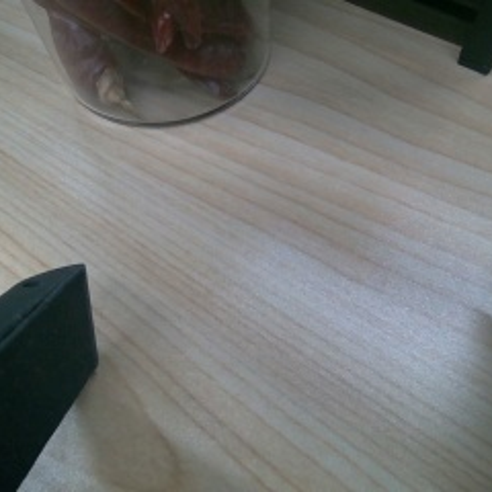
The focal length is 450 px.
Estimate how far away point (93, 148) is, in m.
0.12
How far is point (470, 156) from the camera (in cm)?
12.0
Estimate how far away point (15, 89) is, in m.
0.13
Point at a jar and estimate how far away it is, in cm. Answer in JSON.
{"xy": [158, 58], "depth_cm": 10.9}
